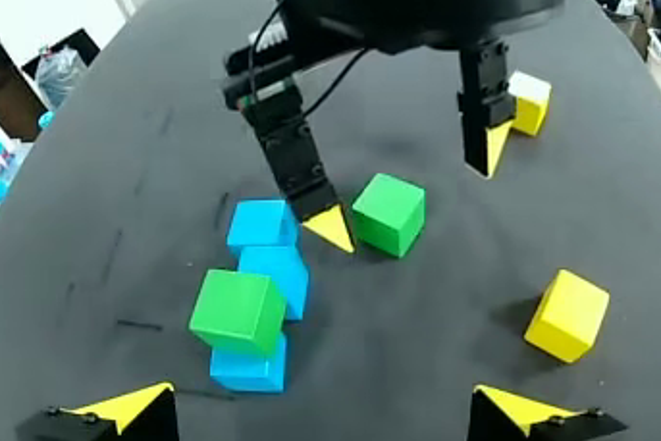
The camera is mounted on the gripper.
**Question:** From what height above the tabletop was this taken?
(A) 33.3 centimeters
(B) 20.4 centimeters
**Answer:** (B)

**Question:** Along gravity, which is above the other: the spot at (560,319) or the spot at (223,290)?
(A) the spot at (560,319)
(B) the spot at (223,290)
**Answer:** (B)

